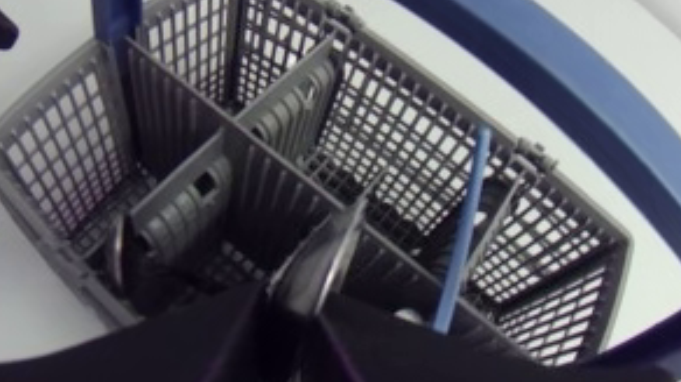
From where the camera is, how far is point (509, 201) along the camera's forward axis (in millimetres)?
211

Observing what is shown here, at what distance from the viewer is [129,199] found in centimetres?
27.1

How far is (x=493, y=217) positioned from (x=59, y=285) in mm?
217

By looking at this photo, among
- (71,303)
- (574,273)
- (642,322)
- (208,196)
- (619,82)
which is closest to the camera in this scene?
(619,82)

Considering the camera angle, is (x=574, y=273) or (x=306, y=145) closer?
(x=574, y=273)

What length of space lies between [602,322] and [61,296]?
255 millimetres

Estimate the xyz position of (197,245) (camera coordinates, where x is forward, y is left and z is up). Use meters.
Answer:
(0.230, 0.064, -0.025)

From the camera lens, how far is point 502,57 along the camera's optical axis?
0.090m

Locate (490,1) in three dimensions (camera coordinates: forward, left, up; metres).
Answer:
(0.090, -0.028, 0.034)

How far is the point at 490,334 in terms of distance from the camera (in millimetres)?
182

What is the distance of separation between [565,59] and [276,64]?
0.643 feet

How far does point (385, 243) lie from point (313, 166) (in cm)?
12.1

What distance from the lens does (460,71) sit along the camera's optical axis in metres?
0.385

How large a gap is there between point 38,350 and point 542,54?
0.857 ft

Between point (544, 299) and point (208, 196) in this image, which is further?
point (544, 299)

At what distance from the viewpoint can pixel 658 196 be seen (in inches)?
3.43

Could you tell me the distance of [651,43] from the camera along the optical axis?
1.569ft

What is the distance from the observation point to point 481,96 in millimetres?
378

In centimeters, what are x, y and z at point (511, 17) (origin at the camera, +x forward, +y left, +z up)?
(8.9, -3.2, 3.1)

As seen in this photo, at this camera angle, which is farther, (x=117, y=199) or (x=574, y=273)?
(x=117, y=199)

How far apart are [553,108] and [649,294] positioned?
322mm

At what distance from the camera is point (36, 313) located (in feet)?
0.789

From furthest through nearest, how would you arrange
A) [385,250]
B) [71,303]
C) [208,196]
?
[71,303] → [208,196] → [385,250]
